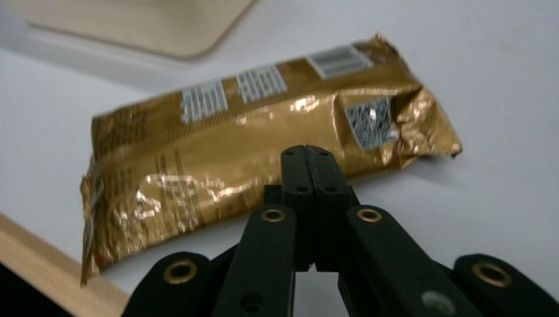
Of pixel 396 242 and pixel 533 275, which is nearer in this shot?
pixel 396 242

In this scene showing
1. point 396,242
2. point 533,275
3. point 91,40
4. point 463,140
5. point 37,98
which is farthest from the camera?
point 91,40

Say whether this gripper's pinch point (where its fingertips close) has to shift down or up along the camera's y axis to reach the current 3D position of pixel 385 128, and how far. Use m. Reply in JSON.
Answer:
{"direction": "up", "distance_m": 0.023}

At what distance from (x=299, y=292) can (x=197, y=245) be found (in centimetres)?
4.9

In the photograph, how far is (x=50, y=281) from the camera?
0.439 ft

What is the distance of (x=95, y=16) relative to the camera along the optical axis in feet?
0.639

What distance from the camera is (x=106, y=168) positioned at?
0.435 ft

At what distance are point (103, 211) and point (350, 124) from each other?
0.384ft

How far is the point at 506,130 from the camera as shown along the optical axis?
15.2 cm

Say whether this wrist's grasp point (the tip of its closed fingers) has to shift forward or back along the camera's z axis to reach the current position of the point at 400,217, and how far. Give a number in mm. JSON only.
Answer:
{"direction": "forward", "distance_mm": 21}

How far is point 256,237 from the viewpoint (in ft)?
0.215

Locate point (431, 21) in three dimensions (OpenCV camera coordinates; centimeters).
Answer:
(11.0, -9.9, 20.4)

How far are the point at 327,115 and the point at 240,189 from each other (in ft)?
0.175

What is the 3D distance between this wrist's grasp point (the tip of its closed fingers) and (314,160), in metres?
0.017

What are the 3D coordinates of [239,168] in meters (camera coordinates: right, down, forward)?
(-0.017, 0.004, 0.128)

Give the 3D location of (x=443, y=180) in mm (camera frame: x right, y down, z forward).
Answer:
(82, 10, 141)

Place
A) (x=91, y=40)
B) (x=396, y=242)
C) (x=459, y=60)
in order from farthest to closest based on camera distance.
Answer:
1. (x=91, y=40)
2. (x=459, y=60)
3. (x=396, y=242)

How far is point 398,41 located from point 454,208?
12.2 cm

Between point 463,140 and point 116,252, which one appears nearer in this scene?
point 116,252

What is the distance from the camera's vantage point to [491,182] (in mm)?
137

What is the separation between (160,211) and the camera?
123 millimetres

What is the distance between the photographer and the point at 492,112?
0.519ft

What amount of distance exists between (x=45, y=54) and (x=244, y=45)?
0.555 feet

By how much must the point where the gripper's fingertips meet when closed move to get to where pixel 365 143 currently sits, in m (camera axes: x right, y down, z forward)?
(0.032, -0.016, 0.021)

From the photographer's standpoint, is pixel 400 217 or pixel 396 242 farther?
pixel 400 217

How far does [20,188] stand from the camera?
6.51 inches

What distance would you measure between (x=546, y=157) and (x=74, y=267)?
23.7 centimetres
